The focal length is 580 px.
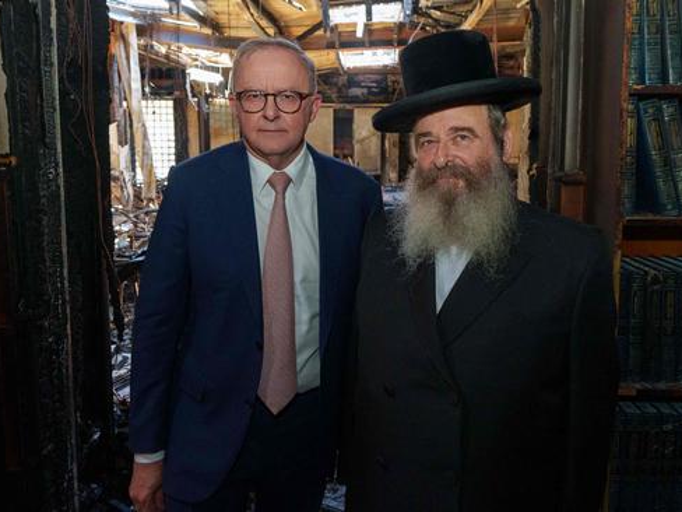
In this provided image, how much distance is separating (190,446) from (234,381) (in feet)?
0.72

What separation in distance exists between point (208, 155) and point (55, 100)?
37.0 inches

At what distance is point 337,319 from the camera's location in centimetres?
166

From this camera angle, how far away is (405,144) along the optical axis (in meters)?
11.3

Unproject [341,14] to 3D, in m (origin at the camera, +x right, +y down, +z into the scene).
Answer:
(0.01, -2.37, 5.69)

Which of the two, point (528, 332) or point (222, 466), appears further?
point (222, 466)

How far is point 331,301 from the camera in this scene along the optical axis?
165cm

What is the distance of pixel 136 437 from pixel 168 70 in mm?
11163

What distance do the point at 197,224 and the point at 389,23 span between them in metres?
6.03

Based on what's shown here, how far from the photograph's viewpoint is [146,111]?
1169 centimetres

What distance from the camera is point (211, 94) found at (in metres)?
10.8

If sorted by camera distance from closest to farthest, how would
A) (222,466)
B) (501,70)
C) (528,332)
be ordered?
(528,332)
(222,466)
(501,70)

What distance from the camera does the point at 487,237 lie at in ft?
4.76

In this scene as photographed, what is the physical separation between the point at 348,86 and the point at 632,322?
9.94 m

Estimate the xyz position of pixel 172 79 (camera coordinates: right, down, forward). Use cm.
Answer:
(-331, -348, 1157)

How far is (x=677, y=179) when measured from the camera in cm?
203

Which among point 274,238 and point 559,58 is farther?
point 559,58

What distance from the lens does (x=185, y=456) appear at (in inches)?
63.7

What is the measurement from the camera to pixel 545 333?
135 centimetres

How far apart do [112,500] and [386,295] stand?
230 cm

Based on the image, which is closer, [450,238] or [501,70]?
[450,238]

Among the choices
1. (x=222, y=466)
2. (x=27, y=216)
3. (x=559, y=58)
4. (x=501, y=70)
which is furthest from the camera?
(x=501, y=70)

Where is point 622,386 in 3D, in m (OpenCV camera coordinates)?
(1.02, 0.47, 2.05)
